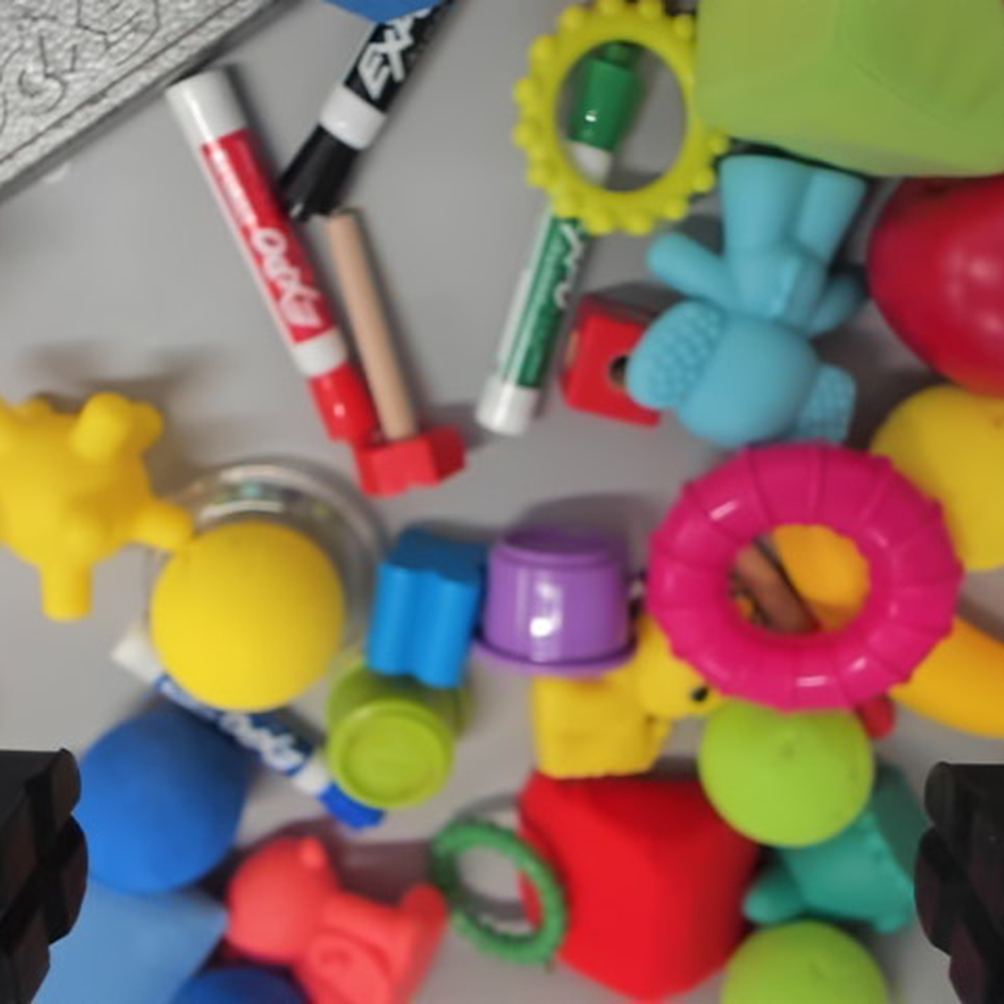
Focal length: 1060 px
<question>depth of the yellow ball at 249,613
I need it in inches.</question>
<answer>Somewhere near 13.3 inches.</answer>
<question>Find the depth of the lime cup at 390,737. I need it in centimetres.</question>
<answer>Looks like 37.7 centimetres.</answer>
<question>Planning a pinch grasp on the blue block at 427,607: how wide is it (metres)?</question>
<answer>I'd put it at 0.036 metres.</answer>
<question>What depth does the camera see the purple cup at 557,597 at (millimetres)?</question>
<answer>Somewhere near 345 millimetres.</answer>
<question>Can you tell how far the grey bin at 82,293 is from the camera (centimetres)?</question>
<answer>Maybe 34.9 centimetres.</answer>
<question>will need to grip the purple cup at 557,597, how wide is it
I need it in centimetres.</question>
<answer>Looks like 4.7 centimetres.</answer>
